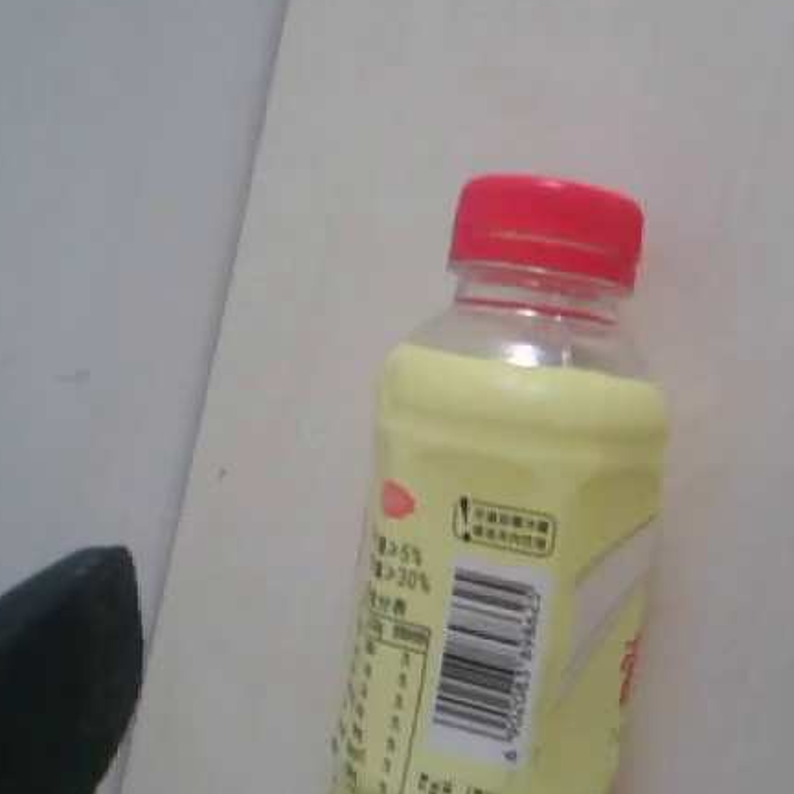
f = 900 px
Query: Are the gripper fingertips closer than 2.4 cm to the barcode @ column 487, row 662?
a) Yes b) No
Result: b)
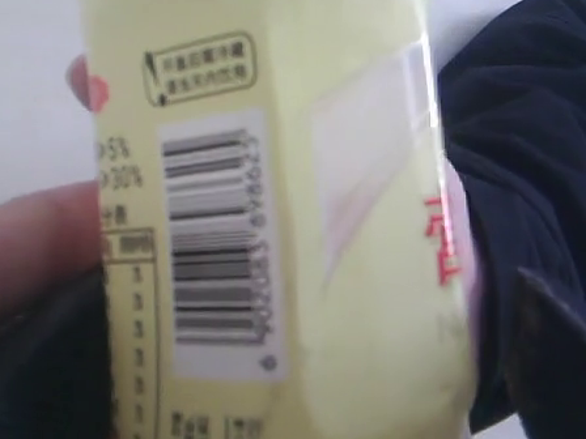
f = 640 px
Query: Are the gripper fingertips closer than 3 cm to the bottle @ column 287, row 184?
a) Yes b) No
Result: b)
